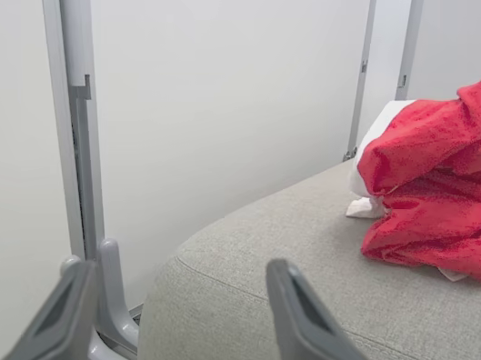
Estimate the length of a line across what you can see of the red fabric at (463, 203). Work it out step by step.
Actual size ≈ 14.3 cm
Edges: (458, 270), (473, 85)
Size in the image = √((473 − 458)² + (270 − 85)²) = 186 px
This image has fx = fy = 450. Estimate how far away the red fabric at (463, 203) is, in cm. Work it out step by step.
Depth = focal length × actual size ÷ size in the image = 450 × 14.3 ÷ 186 = 34.6 cm
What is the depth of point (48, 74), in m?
0.58
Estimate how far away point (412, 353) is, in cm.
32.4
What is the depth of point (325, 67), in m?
1.19
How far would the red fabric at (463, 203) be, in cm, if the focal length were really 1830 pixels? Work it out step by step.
Depth = focal length × actual size ÷ size in the image = 1830 × 14.3 ÷ 186 = 140.7 cm
